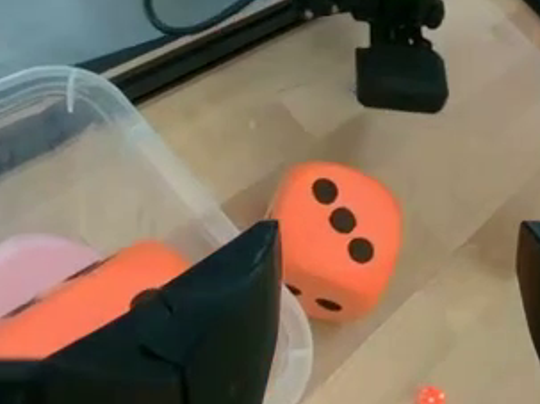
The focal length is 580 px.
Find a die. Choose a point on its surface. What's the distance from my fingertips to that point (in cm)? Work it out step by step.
Where the fingertips would meet: at (393, 247), depth ≈ 11.0 cm
Die: at (337, 212), depth ≈ 35.7 cm
Ahead = object depth - fingertip depth = 35.7 - 11.0 = 24.7 cm
Right of the fingertips ≈ -1.1 cm
Down from the fingertips ≈ 2.1 cm
Straight-line distance = sqrt(ahead^2 + right^2 + down^2) = sqrt(24.7^2 + (-1.1)^2 + 2.1^2) = 24.8 cm
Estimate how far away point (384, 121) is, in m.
0.509
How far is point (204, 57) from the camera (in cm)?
46.1
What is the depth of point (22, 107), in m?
0.259
